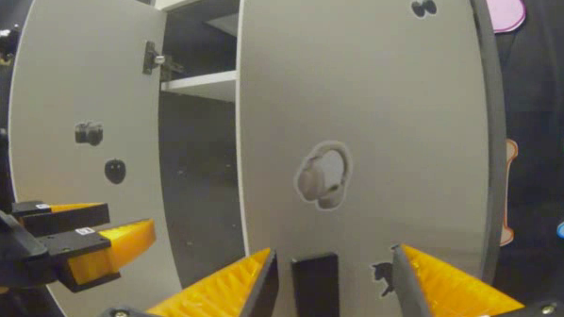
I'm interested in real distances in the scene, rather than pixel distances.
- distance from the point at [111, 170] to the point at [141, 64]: 19.9 cm
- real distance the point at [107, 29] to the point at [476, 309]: 53.0 cm
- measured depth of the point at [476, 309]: 7.8 cm
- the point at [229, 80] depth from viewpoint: 44.0 cm
